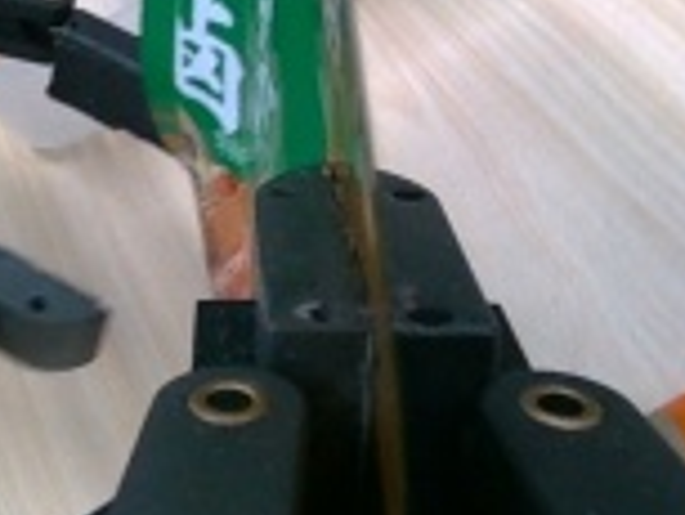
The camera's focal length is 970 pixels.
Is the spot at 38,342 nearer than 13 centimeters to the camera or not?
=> No.
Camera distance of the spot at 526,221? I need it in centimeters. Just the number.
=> 29.8
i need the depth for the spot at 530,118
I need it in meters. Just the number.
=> 0.319
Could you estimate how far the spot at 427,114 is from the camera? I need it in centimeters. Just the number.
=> 32.7
